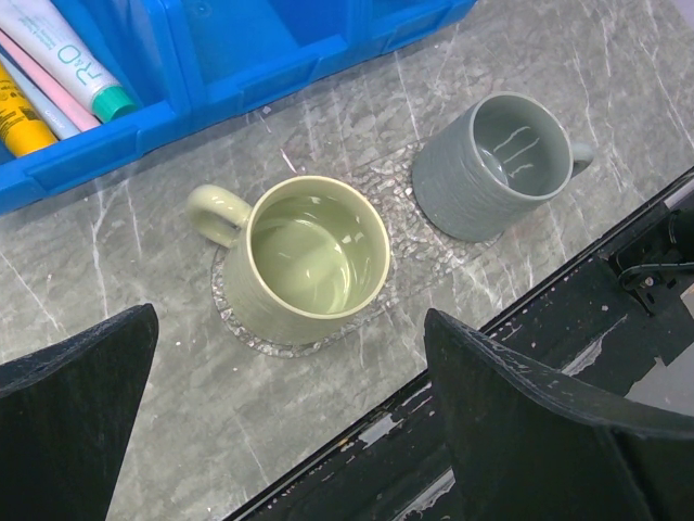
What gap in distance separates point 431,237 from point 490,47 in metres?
0.240

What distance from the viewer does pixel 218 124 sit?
0.380 m

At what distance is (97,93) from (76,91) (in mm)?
19

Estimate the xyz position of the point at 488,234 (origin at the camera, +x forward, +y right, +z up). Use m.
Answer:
(0.408, 0.119, 0.022)

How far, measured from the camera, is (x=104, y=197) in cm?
33.3

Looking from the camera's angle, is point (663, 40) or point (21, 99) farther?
point (663, 40)

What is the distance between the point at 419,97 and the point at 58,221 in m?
0.337

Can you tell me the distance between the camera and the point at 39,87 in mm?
328

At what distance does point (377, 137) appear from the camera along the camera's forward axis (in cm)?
43.0

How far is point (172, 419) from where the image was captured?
309 millimetres

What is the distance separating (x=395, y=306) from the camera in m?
0.390

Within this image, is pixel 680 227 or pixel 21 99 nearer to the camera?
pixel 21 99

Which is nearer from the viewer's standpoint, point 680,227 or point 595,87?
point 680,227

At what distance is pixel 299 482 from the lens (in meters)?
0.326

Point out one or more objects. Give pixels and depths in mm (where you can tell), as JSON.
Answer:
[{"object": "thin pink toothbrush", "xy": [36, 72], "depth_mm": 327}, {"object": "clear textured plate", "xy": [407, 244]}, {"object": "grey mug", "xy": [495, 163]}, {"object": "white toothpaste", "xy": [55, 50], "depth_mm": 320}, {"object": "green mug", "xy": [310, 255], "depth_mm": 368}]

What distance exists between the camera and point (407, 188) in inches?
16.72

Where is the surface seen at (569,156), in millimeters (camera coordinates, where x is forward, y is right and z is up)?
(376, 171, 80)

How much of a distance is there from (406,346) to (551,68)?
365mm
